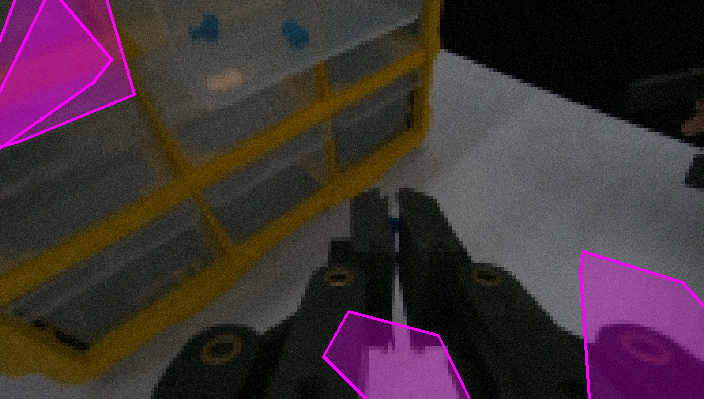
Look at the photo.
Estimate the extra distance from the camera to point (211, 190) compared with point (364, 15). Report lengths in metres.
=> 0.093m farther.
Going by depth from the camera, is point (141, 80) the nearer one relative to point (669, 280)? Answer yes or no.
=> yes
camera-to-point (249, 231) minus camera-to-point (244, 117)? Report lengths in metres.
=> Point (249, 231) sits 0.065m further back.
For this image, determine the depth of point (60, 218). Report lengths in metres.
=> It's roughly 0.196m from the lens.
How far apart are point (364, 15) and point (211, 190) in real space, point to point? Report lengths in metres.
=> Roughly 0.157m in a straight line.
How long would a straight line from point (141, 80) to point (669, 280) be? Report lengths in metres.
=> roughly 0.415m
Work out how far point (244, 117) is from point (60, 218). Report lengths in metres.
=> My estimate is 0.121m.
